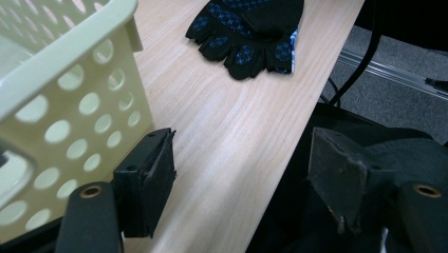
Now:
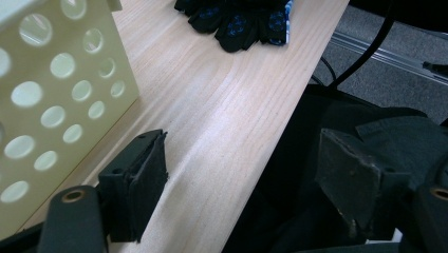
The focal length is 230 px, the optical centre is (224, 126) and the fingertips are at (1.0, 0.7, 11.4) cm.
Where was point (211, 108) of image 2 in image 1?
[221, 134]
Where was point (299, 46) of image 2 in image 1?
[304, 74]
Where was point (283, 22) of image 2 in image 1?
[289, 53]
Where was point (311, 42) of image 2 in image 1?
[315, 70]
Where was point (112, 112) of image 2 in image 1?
[128, 140]
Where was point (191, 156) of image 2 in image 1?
[202, 182]
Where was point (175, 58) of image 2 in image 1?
[186, 85]
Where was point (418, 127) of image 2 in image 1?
[424, 149]
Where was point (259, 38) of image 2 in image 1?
[266, 66]
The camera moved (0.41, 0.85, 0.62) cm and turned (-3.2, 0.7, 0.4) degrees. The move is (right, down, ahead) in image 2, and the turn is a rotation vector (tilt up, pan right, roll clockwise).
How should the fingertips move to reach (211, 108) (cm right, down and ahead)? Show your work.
Same point in image 1: (221, 134)
Lens distortion: small, but the parallax is too slight for a reliable depth
Depth by eye ≈ 14.1 cm
Right of the camera = (x - centre x) · depth / focal length = (211 - 224) · 14.1 / 230 = -0.8 cm
Down from the camera = (y - centre y) · depth / focal length = (108 - 126) · 14.1 / 230 = -1.1 cm
From the fingertips = (right, down, depth) - fingertips = (-0.8, -1.1, 14.1) - (1.0, 0.7, 11.4) = (-1.8, -1.8, 2.7) cm
Between the fingers? no
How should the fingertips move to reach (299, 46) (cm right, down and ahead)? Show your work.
Same point in image 1: (304, 74)
Lens distortion: small
Without the rotation = (304, 74) rotated by (3.2, -0.7, -0.4) degrees = (302, 60)
Disparity in y = 60 - 46 = 14 px
Pixels from centre = 60 - 126 = -66 px
Depth = (focal length · move down - pixels from centre · move ahead) / disparity = (230 · 0.85 - (-66) · 0.62) / 14 = (195.5 - (-40.92)) / 14 = 236.42 / 14 = 16.9 cm
Right of the camera = (x - centre x) · depth / focal length = (299 - 224) · 16.9 / 230 = 5.5 cm
Down from the camera = (y - centre y) · depth / focal length = (46 - 126) · 16.9 / 230 = -5.9 cm
From the fingertips = (right, down, depth) - fingertips = (5.5, -5.9, 16.9) - (1.0, 0.7, 11.4) = (4.5, -6.6, 5.5) cm
Between the fingers? no
